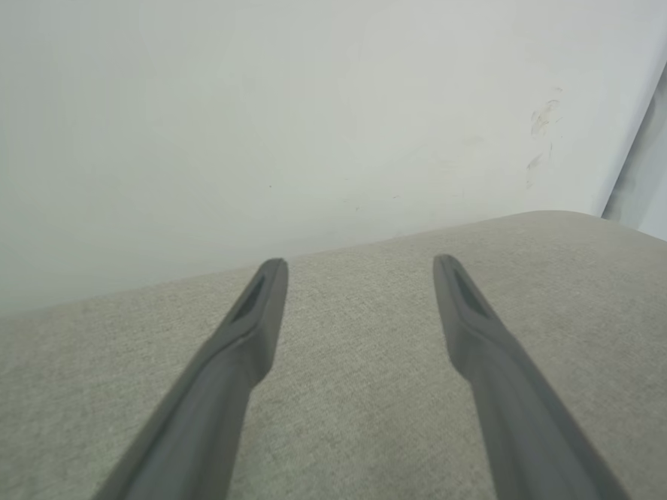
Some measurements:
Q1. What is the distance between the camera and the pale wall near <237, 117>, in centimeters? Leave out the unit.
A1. 38.5

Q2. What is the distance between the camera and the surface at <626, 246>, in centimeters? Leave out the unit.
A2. 37.1

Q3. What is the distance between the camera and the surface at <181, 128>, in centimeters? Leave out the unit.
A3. 36.5

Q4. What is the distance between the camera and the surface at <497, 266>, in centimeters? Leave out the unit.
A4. 30.2

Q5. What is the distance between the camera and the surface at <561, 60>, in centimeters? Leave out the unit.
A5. 60.7

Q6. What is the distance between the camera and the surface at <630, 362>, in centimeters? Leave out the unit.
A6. 19.7

